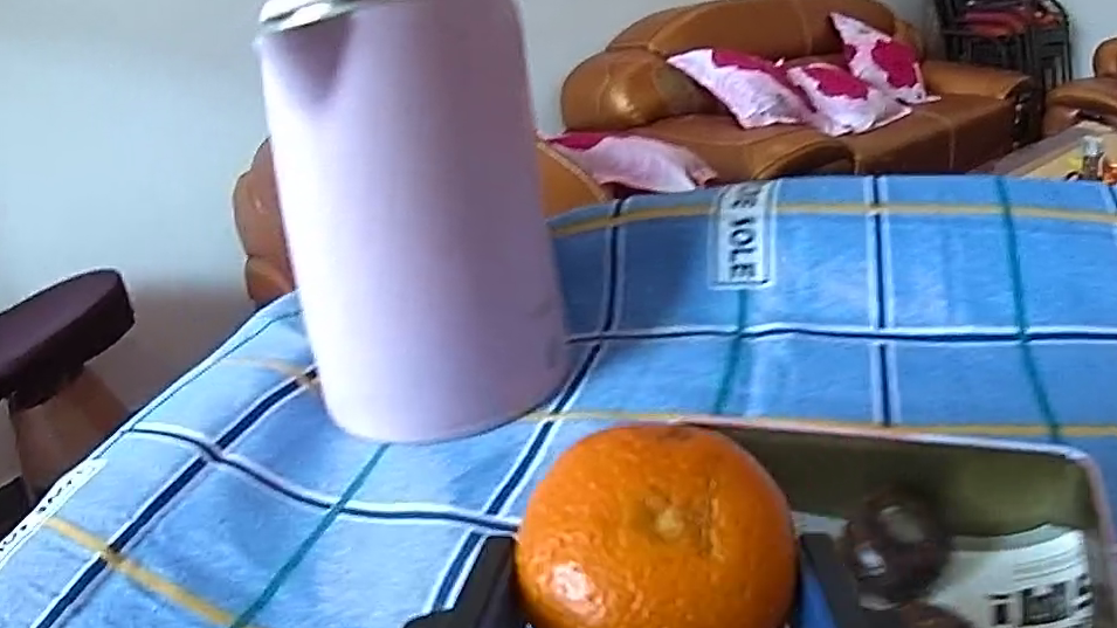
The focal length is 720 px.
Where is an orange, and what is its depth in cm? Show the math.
Location: (653, 551)
Opposite edges: (516, 563), (794, 563)
Size in the image = 794 - 516 = 278 px
Real size: about 4.2 cm
Distance = focal length * real size / size in the image = 720 * 4.2 / 278 = 10.9 cm
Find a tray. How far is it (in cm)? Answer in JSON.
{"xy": [1024, 498], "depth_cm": 22.0}
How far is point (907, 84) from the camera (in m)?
2.734
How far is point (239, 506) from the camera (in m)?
0.279
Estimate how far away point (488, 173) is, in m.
0.304
